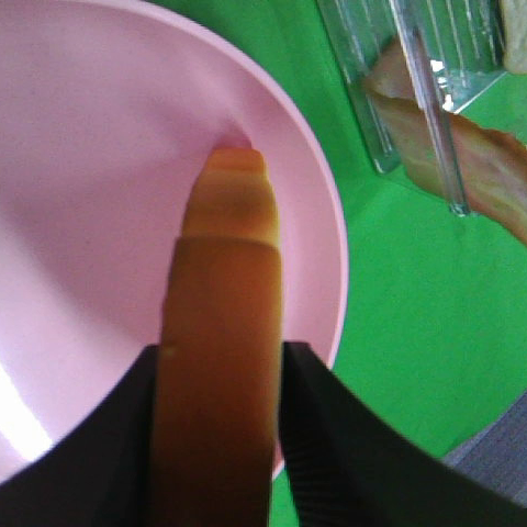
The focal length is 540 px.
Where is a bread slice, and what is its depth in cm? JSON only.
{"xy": [219, 365], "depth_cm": 8.0}
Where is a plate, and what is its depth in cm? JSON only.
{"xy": [47, 131], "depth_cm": 16.2}
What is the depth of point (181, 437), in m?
0.079
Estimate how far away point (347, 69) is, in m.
0.219
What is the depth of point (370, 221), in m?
0.254
